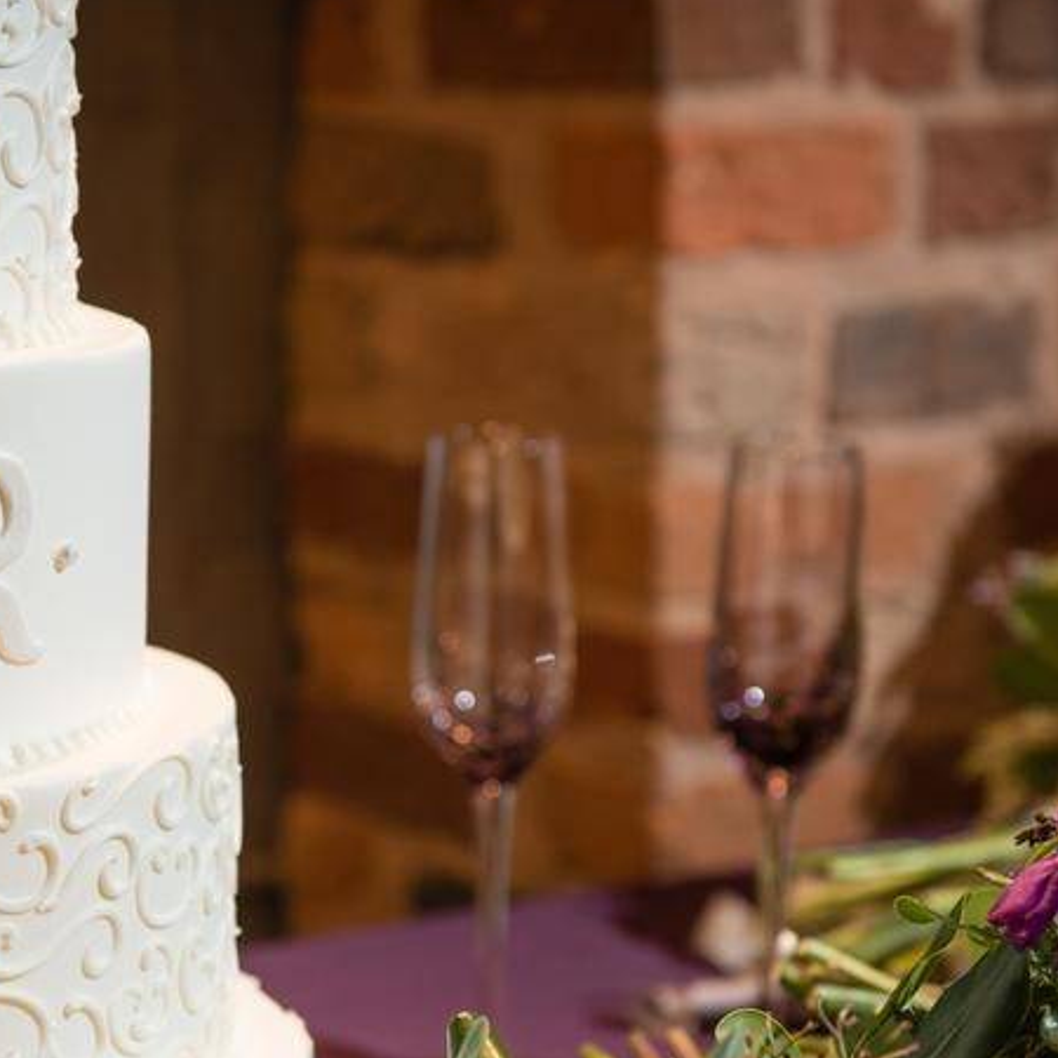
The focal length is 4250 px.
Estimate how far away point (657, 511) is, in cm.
203.4
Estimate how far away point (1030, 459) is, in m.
2.220
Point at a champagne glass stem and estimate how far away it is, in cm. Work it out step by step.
Position in the image: (494, 894)
Endpoints: (494, 781), (494, 1021)
Size in the image = 1021 − 781 = 240 px
Physical size ≈ 9.1 cm
Distance from the camera = focal length × physical size ÷ size in the image = 4250 × 9.1 ÷ 240 = 161.1 cm
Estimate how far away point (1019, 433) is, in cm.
221.2
